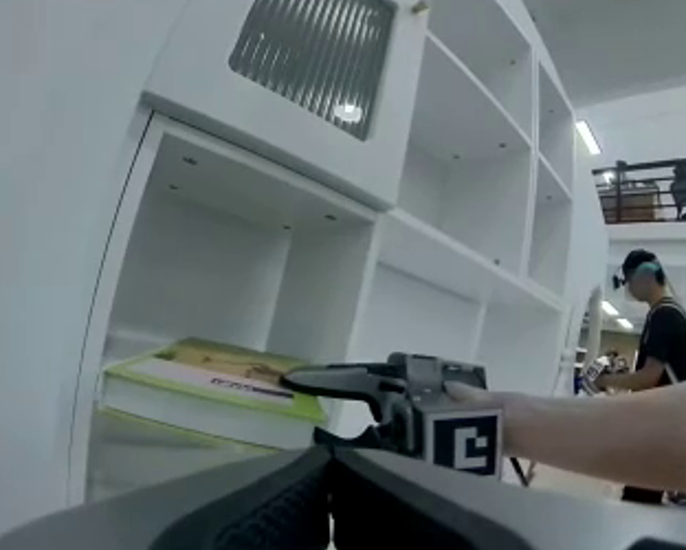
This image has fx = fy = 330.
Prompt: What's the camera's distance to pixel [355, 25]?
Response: 37.5 centimetres.

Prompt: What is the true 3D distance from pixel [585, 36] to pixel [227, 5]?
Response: 613.7 centimetres.

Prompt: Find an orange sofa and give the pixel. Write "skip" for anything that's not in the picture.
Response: skip

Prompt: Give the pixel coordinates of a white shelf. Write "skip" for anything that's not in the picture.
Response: [198, 240]

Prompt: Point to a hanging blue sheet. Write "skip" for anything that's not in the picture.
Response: skip

